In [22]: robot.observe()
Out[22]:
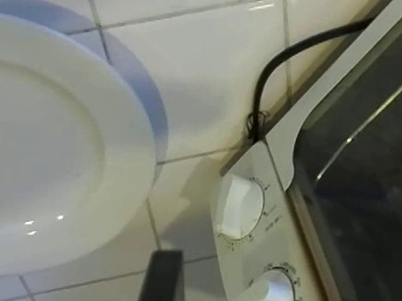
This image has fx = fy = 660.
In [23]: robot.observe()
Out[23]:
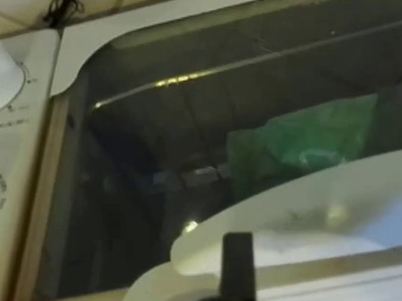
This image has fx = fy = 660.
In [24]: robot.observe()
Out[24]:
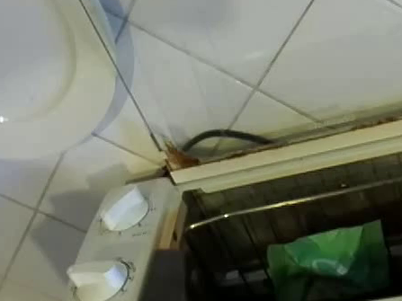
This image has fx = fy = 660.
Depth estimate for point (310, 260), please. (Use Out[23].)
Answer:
Its depth is about 195 millimeters.
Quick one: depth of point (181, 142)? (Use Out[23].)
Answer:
Depth: 333 millimeters.
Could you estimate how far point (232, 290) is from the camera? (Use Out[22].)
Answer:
Estimated at 391 millimeters.
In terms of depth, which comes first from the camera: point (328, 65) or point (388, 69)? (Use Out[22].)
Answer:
Point (388, 69) is the nearer one.
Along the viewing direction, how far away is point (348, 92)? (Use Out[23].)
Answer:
311 millimeters or so.
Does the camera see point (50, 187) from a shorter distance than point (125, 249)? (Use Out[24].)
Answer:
no
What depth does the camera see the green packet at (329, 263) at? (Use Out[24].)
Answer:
About 490 millimeters.
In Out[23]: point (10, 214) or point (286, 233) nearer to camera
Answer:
Closer: point (286, 233)
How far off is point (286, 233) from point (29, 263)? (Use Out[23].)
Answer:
Straight line: 107 millimeters.
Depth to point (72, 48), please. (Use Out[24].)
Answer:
It's 507 millimeters away.
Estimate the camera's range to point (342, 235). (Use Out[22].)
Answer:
That's 372 millimeters.
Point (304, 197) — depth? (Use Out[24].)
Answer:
It's about 508 millimeters away.
